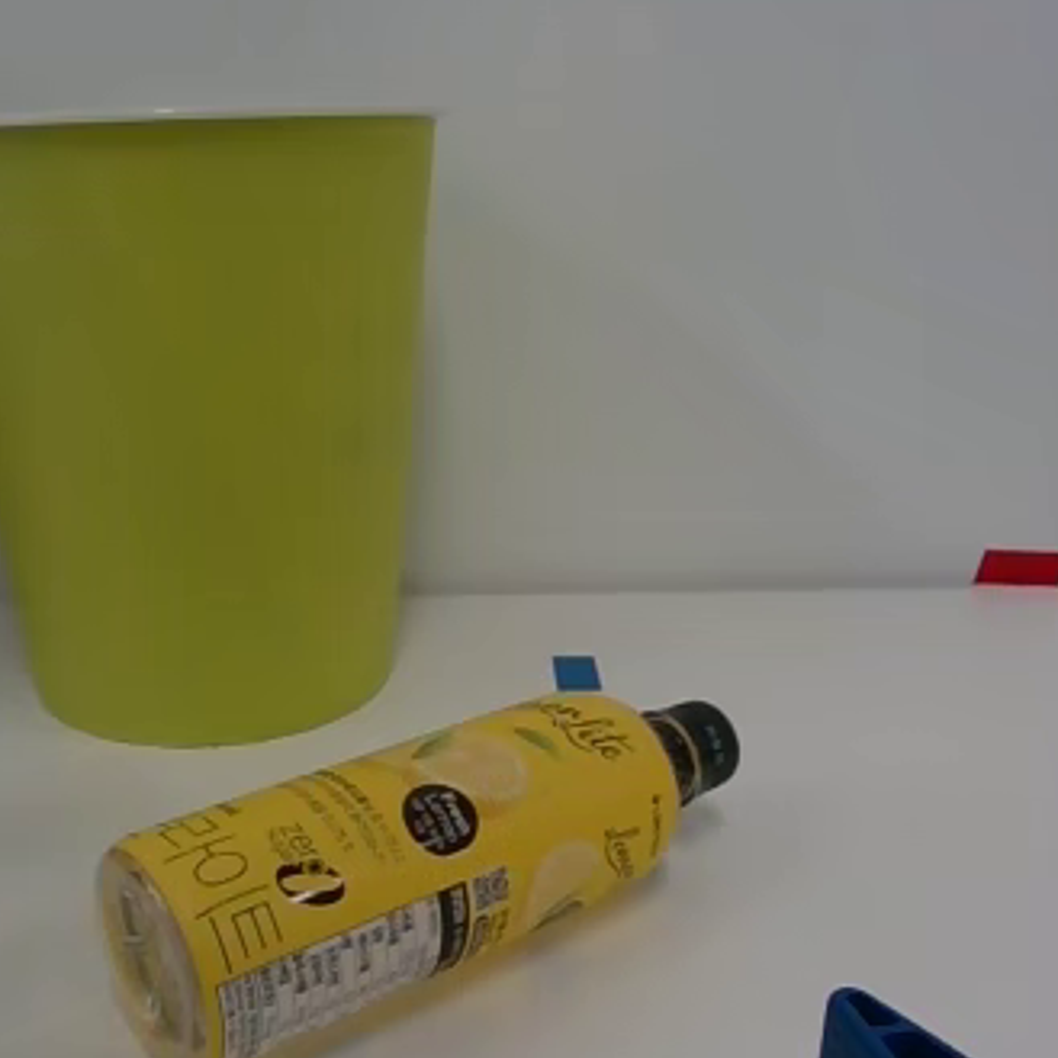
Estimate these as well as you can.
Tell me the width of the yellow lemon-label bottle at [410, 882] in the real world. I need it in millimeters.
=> 65 millimeters
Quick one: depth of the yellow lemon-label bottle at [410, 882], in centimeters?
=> 31.8 centimeters
